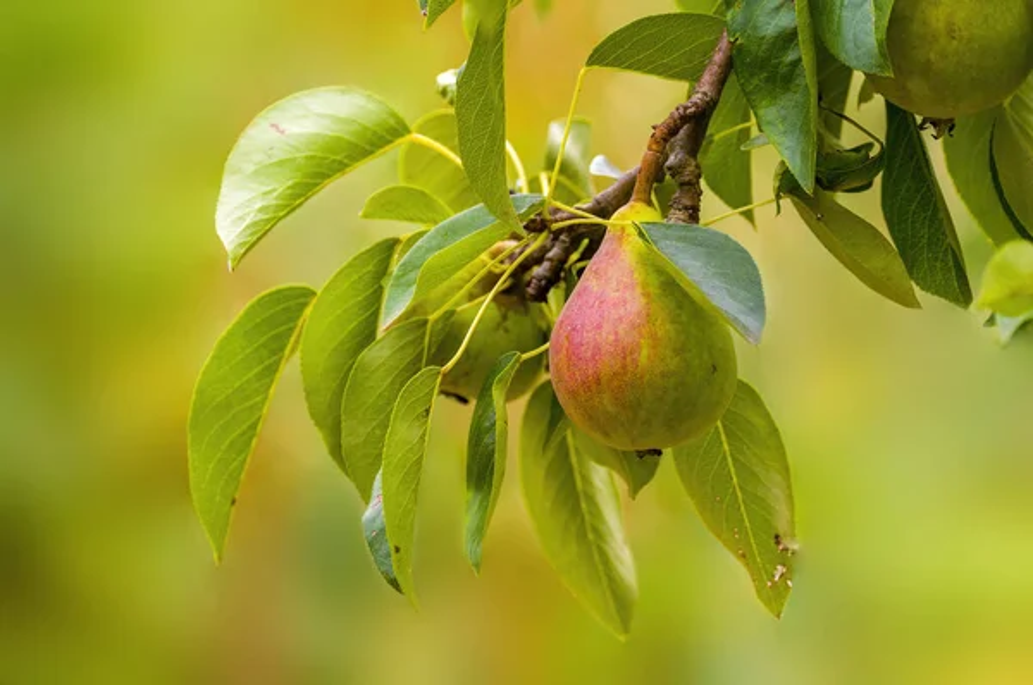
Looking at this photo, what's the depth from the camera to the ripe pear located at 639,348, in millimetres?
560mm
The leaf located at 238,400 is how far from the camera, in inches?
27in
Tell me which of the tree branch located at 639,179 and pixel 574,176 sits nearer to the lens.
the tree branch located at 639,179
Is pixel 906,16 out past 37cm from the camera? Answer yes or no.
yes
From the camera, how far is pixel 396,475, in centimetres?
59cm
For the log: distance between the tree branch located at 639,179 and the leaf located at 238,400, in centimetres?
18cm
